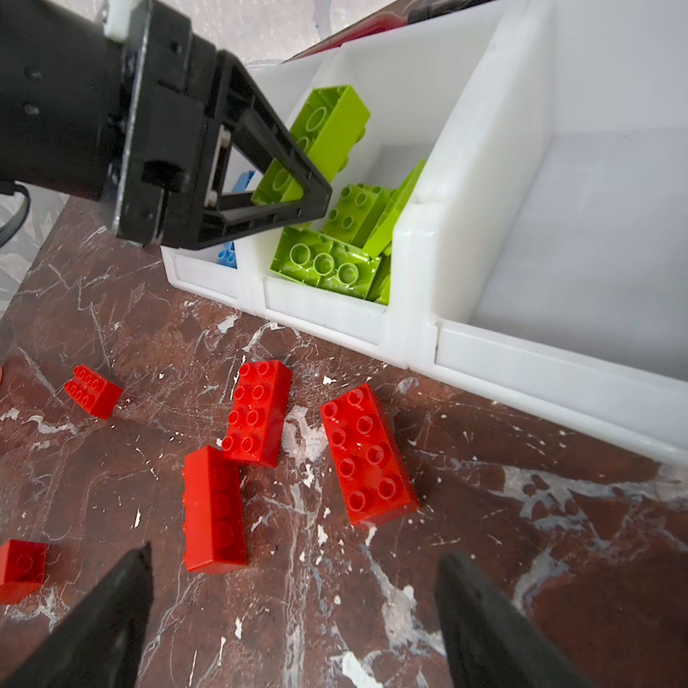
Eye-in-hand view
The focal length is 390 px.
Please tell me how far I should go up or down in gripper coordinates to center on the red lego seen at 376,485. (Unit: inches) 2.0 in down.
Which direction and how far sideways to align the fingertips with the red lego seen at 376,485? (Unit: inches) 1.8 in to the right.
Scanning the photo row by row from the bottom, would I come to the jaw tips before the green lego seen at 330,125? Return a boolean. True.
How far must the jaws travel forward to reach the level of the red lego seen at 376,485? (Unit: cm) 7.6 cm.
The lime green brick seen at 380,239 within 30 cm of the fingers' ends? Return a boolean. True
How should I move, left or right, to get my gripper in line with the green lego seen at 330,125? Right.
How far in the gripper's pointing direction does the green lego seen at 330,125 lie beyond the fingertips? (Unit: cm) 16.5 cm.
